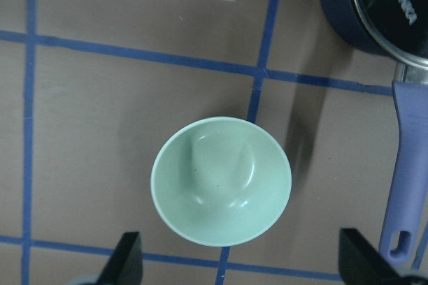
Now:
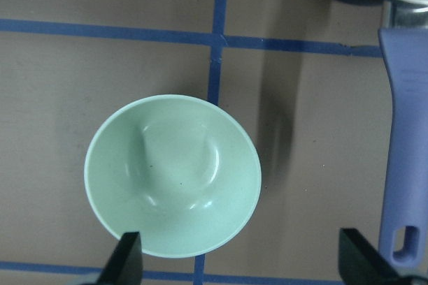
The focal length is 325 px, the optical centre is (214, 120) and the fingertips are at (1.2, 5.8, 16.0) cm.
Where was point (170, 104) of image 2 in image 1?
[220, 123]
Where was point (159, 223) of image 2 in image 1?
[199, 217]
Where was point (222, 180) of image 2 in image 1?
[255, 186]
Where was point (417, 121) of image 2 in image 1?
[417, 153]
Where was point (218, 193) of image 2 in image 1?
[250, 196]
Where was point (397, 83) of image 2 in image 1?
[404, 124]
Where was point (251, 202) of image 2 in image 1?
[279, 206]
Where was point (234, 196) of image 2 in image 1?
[264, 200]
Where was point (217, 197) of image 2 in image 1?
[249, 199]
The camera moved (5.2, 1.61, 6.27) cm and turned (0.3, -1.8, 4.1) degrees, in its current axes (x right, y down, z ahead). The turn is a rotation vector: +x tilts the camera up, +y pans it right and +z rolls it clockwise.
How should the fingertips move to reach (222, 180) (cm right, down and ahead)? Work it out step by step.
Same point in image 1: (255, 186)
Lens distortion: small
Without the rotation = (255, 186) rotated by (-0.3, 1.8, -4.1) degrees = (270, 185)
Parallax in x = 270 - 222 = 48 px
Pixels from centre = 270 - 214 = 56 px
Depth = (focal length * move right - pixels from centre * move ahead) / parallax = (325 * 5.2 - 56 * 6.27) / 48 = (1690 - 351.12) / 48 = 1338.88 / 48 = 27.9 cm
Right of the camera = (x - centre x) * depth / focal length = (222 - 214) * 27.9 / 325 = 0.7 cm
Down from the camera = (y - centre y) * depth / focal length = (180 - 120) * 27.9 / 325 = 5.2 cm
From the fingertips = (right, down, depth) - fingertips = (0.7, 5.2, 27.9) - (1.2, 5.8, 16.0) = (-0.5, -0.6, 11.9) cm
Between the fingers? no
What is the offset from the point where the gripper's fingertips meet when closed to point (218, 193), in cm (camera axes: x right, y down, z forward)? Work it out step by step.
Same point in image 1: (250, 196)
Lens distortion: small
Without the rotation = (250, 196) rotated by (-0.3, 1.8, -4.1) degrees = (266, 195)
Parallax in x = 266 - 218 = 48 px
Pixels from centre = 266 - 214 = 52 px
Depth = (focal length * move right - pixels from centre * move ahead) / parallax = (325 * 5.2 - 52 * 6.27) / 48 = (1690 - 326.04) / 48 = 1363.96 / 48 = 28.4 cm
Right of the camera = (x - centre x) * depth / focal length = (218 - 214) * 28.4 / 325 = 0.3 cm
Down from the camera = (y - centre y) * depth / focal length = (193 - 120) * 28.4 / 325 = 6.4 cm
From the fingertips = (right, down, depth) - fingertips = (0.3, 6.4, 28.4) - (1.2, 5.8, 16.0) = (-0.9, 0.6, 12.4) cm
Between the fingers? no
